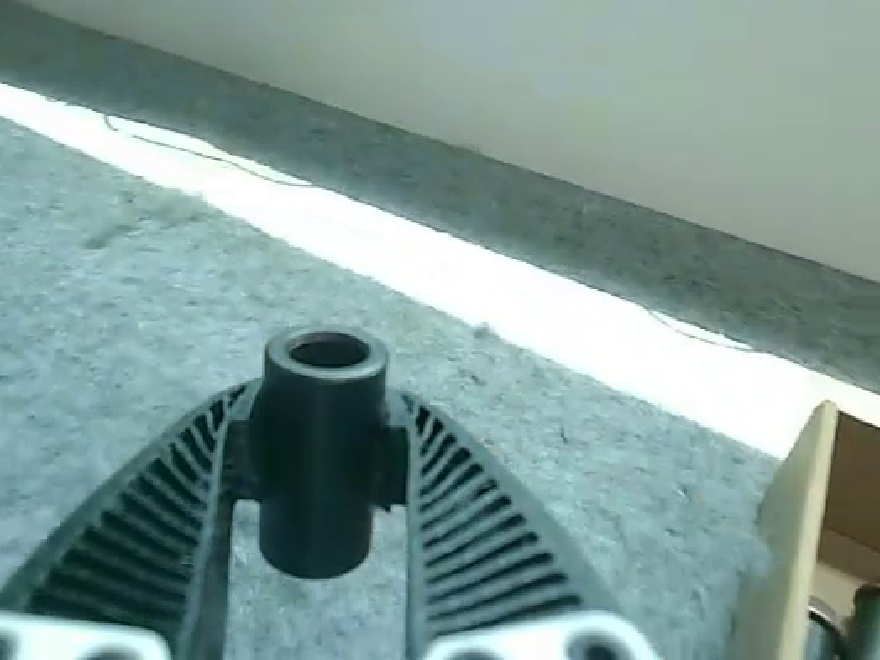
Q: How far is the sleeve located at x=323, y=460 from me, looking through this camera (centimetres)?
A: About 11.1 centimetres.
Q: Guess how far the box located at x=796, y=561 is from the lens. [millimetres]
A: About 198 millimetres.
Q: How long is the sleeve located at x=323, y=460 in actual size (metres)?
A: About 0.039 metres.
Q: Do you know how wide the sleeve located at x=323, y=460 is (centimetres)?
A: About 2.1 centimetres.
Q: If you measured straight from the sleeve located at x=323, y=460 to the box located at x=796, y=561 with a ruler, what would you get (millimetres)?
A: About 155 millimetres.
